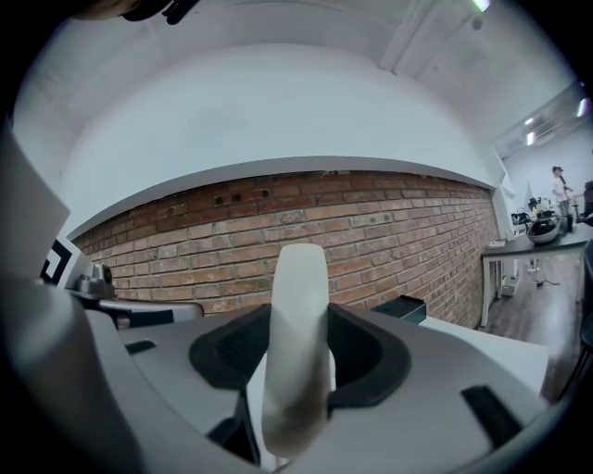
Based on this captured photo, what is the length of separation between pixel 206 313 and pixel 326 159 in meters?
0.751

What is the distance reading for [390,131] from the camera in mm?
540

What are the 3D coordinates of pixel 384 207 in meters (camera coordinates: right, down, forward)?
(0.419, -0.139, 0.616)

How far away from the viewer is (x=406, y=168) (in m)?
0.577

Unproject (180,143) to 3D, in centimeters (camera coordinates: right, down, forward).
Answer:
(-48.1, -38.0, 40.4)

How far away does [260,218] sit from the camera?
0.537m

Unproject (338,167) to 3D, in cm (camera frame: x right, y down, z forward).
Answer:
(16.8, -28.8, 53.7)

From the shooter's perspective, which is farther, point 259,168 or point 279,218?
point 279,218

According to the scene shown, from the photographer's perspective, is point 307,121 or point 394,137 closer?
point 307,121

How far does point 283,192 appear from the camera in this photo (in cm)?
56.4

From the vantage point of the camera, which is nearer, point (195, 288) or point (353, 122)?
point (195, 288)

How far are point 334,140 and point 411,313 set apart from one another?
0.721 meters

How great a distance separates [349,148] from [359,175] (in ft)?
0.617

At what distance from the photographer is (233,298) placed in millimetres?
474

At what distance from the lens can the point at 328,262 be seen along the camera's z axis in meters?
0.537

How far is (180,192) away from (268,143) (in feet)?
1.495

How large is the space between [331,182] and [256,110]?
463 millimetres

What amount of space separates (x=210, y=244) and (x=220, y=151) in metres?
0.352

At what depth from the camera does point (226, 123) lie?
0.440 m

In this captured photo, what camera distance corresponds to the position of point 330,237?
55.6 cm

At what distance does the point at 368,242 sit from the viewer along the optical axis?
57.4 cm
